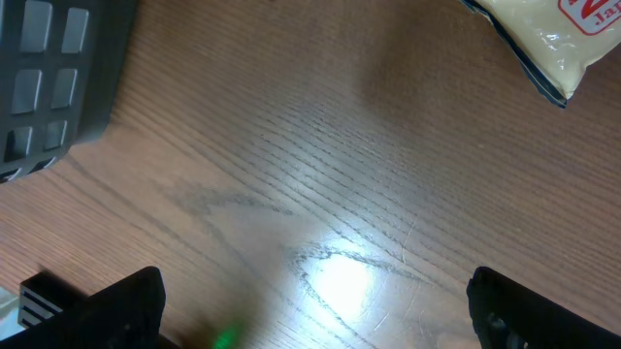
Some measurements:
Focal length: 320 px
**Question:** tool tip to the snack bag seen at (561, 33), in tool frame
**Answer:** To get to the snack bag: 10.4 centimeters right, 6.8 centimeters up and 7.2 centimeters forward.

